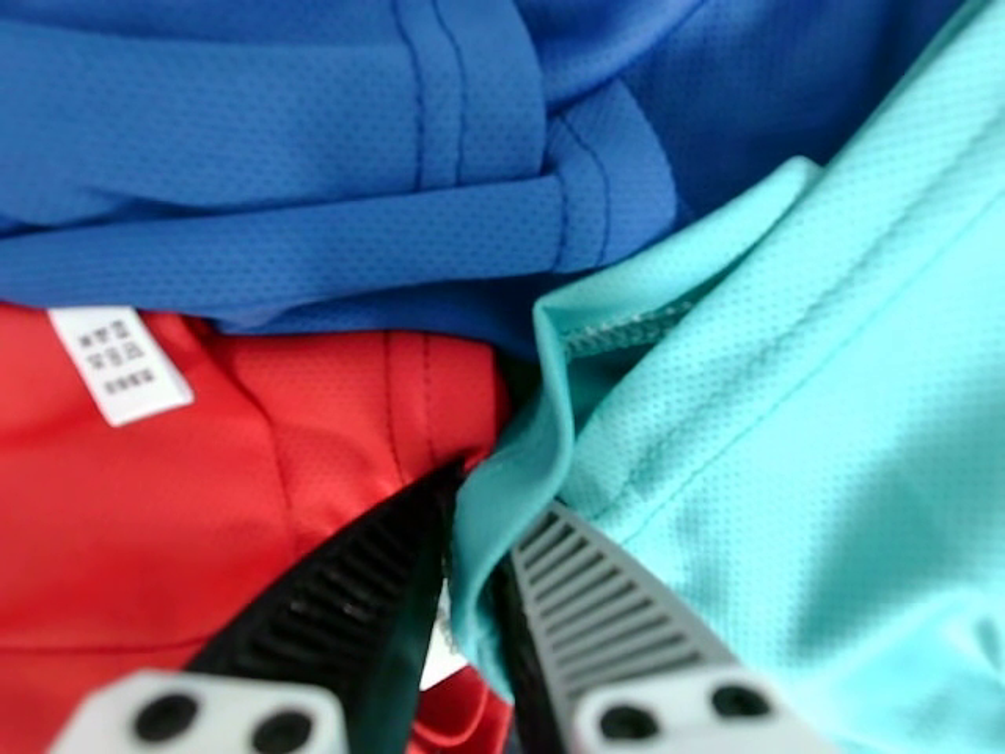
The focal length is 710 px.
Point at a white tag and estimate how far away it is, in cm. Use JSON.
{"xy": [134, 384], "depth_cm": 9.8}
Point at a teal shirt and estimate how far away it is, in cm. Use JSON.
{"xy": [770, 407], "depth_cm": 10.5}
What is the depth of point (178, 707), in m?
0.073
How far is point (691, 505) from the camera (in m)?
0.110
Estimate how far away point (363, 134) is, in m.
0.088
